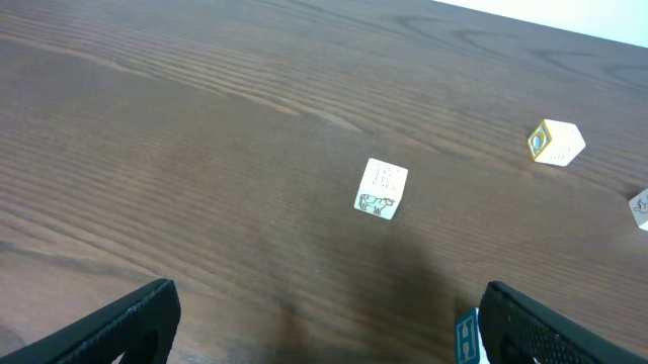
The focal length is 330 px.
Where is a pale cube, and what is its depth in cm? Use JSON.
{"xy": [382, 189], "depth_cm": 23.2}
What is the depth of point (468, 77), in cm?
38.6
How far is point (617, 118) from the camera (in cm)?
36.8
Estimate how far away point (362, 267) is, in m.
0.224
